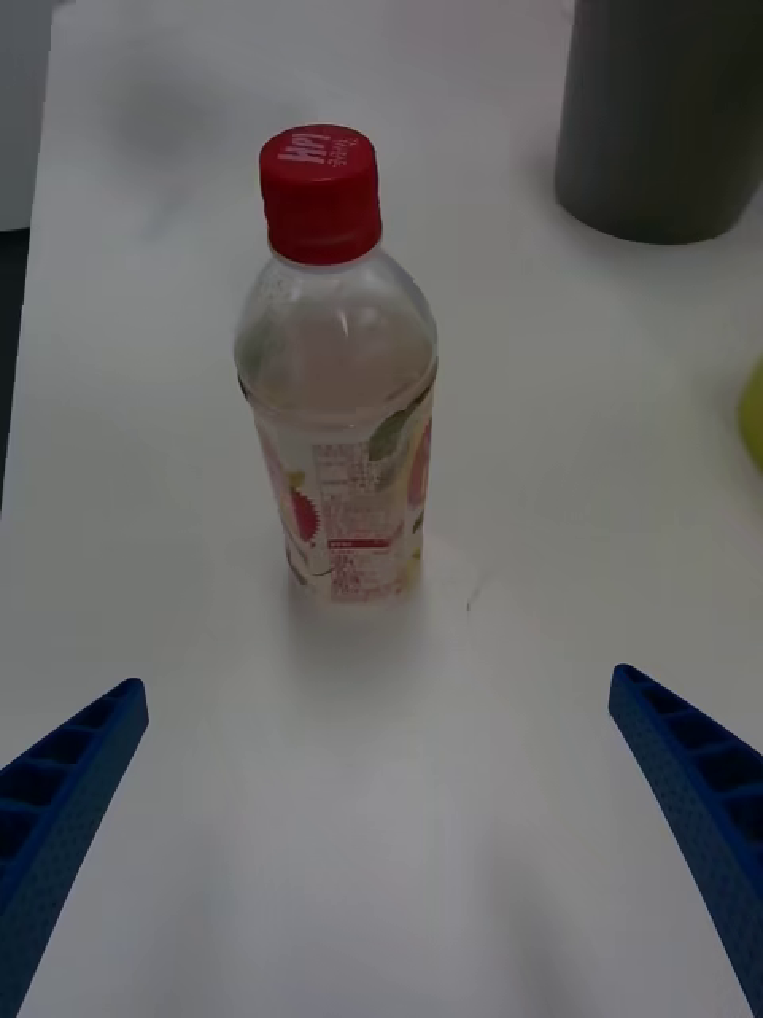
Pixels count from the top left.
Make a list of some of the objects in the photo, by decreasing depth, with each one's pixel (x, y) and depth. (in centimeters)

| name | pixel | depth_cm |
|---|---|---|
| dark gray cup | [660, 140] | 41.8 |
| plastic bottle with red cap | [336, 352] | 18.0 |

